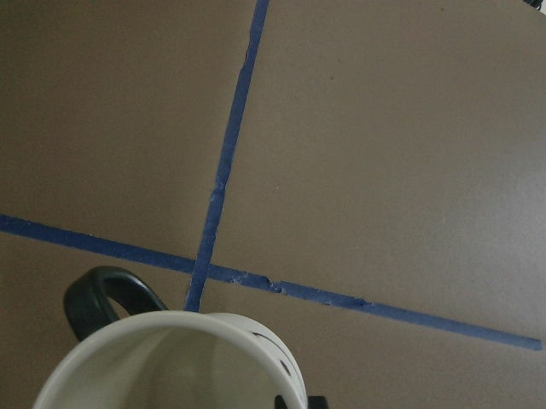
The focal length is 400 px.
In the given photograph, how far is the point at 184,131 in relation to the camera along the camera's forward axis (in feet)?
0.929

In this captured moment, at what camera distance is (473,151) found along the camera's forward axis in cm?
38.5

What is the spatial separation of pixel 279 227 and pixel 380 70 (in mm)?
181

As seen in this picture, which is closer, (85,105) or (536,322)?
(85,105)

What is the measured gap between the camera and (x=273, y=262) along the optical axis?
0.288m

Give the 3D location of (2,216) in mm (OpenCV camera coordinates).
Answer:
(-159, 6, 233)

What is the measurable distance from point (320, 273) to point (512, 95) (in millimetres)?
305

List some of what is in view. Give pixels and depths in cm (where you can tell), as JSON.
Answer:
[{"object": "mug", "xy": [171, 362]}, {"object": "brown paper", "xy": [385, 129], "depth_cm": 35.0}]

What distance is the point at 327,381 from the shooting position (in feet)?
0.932

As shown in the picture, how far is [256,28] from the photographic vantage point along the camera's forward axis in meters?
0.322

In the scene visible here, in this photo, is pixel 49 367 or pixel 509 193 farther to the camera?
pixel 509 193

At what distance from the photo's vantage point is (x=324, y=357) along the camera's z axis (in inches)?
11.31

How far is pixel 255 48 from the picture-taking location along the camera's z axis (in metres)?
0.318

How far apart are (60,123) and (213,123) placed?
0.329 ft

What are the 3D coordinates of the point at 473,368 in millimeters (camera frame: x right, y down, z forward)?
(169, 136, 333)

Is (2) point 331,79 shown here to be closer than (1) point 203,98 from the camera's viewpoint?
No

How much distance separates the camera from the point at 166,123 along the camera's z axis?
11.01 inches

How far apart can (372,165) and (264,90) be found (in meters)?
0.110
